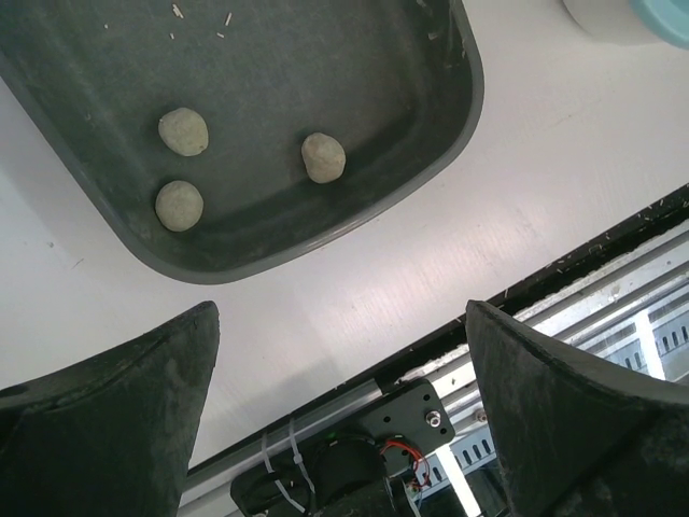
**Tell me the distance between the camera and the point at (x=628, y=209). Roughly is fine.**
In camera coordinates, the point at (x=628, y=209) has a depth of 0.38 m.

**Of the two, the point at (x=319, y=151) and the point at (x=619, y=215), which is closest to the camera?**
Of the point at (x=319, y=151) and the point at (x=619, y=215), the lower depth value goes to the point at (x=319, y=151).

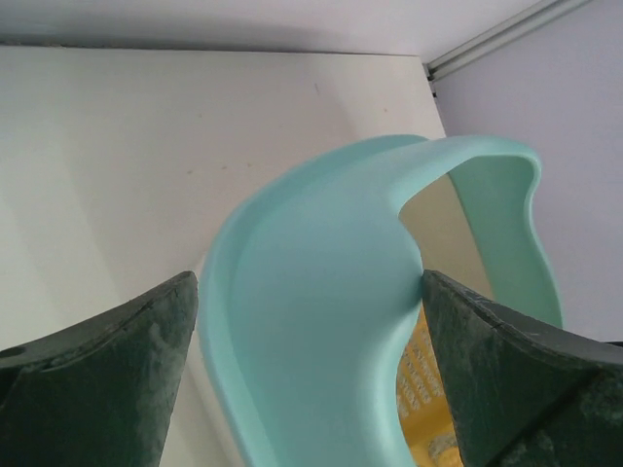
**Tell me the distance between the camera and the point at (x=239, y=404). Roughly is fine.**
In camera coordinates, the point at (x=239, y=404) has a depth of 0.18 m.

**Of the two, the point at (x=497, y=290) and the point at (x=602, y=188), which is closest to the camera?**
Of the point at (x=497, y=290) and the point at (x=602, y=188), the lower depth value goes to the point at (x=497, y=290).

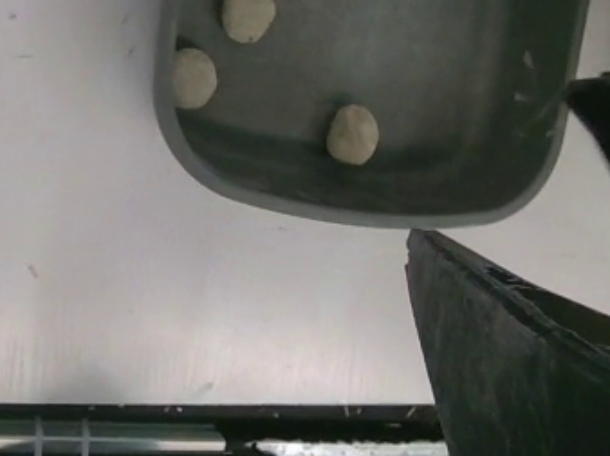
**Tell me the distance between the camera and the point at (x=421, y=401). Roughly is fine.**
In camera coordinates, the point at (x=421, y=401) has a depth of 0.51 m.

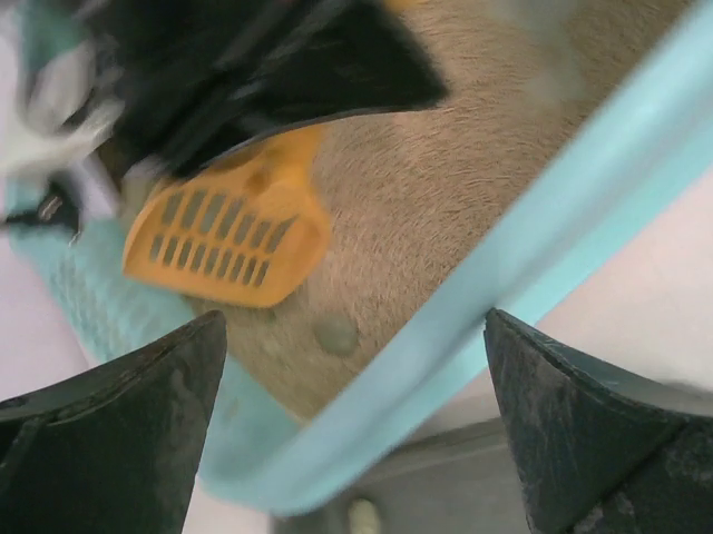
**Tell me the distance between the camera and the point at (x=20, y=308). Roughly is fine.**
In camera coordinates, the point at (x=20, y=308) has a depth of 0.46 m.

